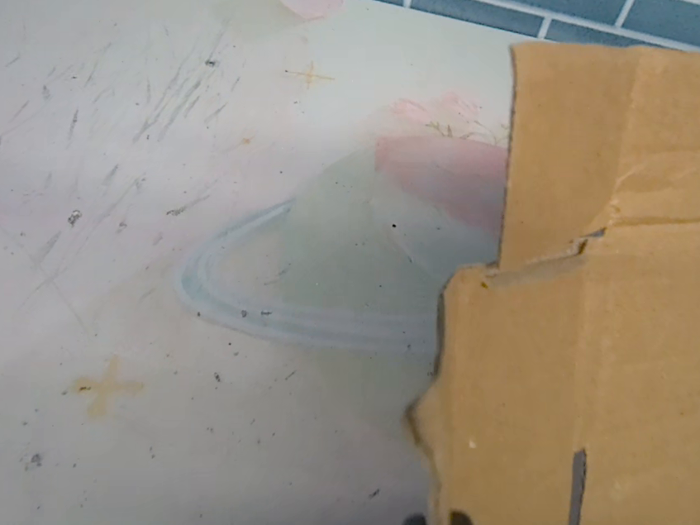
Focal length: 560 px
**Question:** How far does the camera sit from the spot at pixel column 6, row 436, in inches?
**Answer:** 8.7 inches.

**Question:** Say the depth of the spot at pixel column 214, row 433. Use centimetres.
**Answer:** It's about 22.6 centimetres away.

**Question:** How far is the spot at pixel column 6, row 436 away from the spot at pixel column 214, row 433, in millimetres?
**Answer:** About 69 millimetres, straight-line.

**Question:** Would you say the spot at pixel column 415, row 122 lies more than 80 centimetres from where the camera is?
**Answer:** no

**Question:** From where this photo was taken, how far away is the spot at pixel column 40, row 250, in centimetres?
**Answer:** Somewhere near 26.8 centimetres.

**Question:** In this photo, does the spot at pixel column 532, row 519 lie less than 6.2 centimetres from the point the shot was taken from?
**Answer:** no

